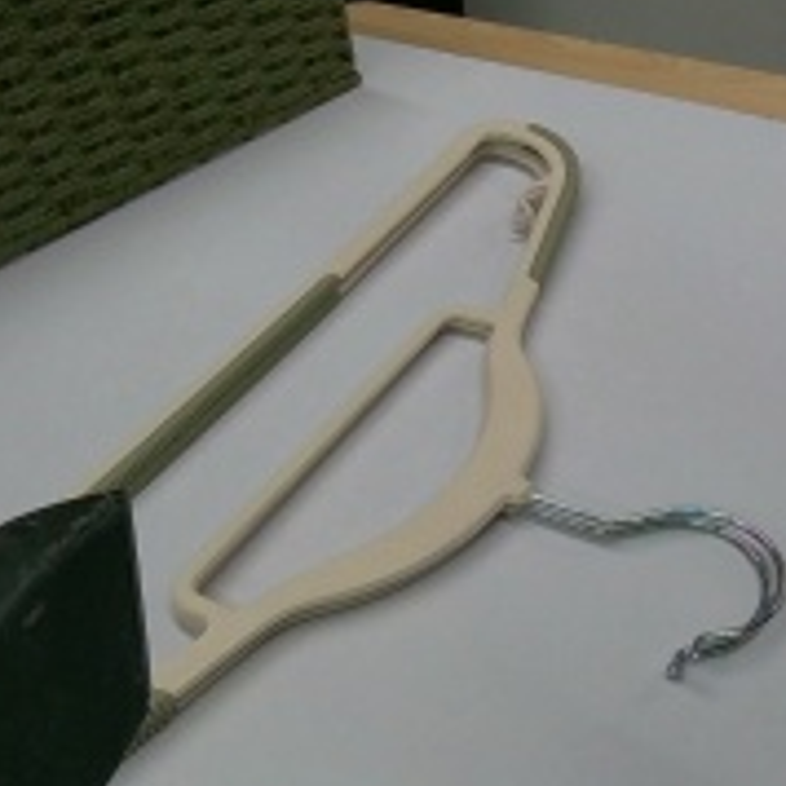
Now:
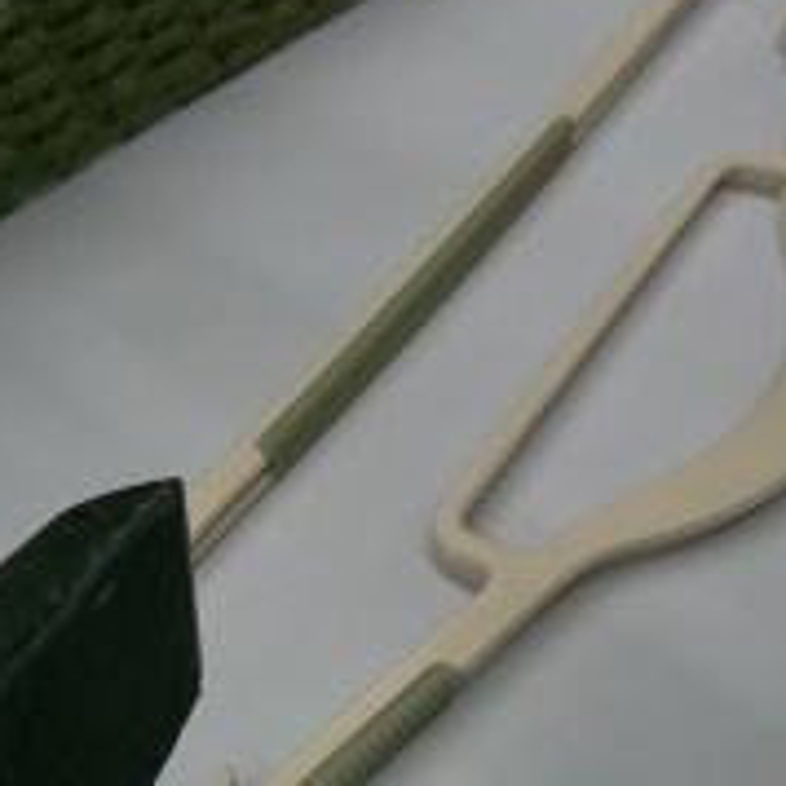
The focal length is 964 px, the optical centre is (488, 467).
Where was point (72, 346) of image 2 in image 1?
out of view
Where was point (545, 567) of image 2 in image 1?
[251, 619]
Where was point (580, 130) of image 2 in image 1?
[346, 284]
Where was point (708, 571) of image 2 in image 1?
[375, 622]
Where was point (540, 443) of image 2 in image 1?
[270, 528]
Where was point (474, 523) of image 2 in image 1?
[207, 589]
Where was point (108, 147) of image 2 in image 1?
out of view
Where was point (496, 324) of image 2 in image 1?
[254, 436]
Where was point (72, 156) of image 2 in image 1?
out of view
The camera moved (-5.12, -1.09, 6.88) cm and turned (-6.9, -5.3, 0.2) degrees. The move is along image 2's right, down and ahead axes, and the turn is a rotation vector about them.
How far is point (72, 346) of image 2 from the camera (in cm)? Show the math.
In image 1: out of view, so can't triangulate
Depth by eye ≈ 28.6 cm
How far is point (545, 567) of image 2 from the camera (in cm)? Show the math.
In image 1: (251, 619)
Lens distortion: small
Without the rotation = (251, 619) rotated by (6.9, 5.3, -0.2) degrees = (346, 501)
Shift in x = 346 - 545 = -199 px
Pixels from centre = 346 - 488 = -142 px
Depth = (focal length · move right - pixels from centre · move ahead) / shift = (964 · (-5.12) - (-142) · 6.88) / (-199) = (-4935.68 - (-976.96)) / (-199) = -3958.72 / (-199) = 19.9 cm
